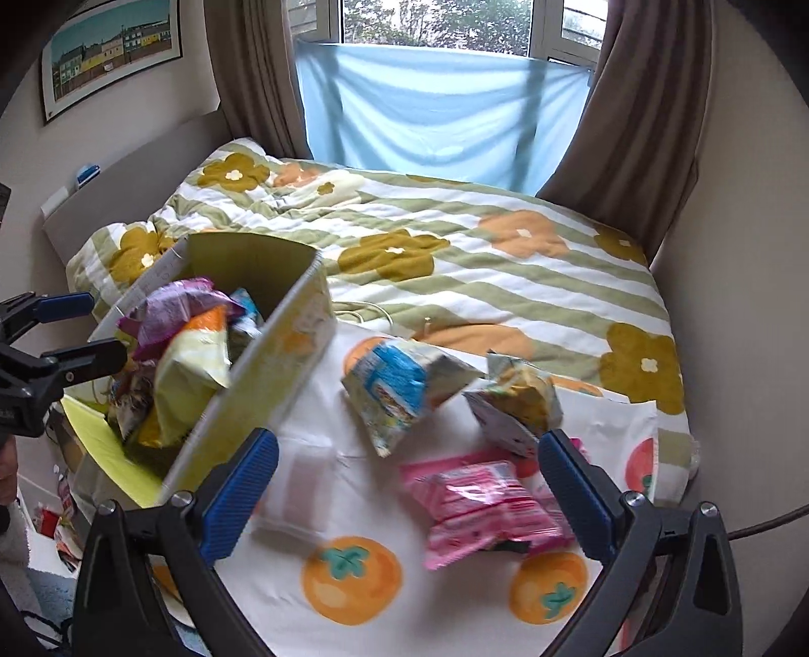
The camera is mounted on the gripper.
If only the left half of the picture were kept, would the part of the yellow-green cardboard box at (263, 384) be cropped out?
no
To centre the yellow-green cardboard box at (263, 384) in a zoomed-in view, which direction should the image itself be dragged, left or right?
right
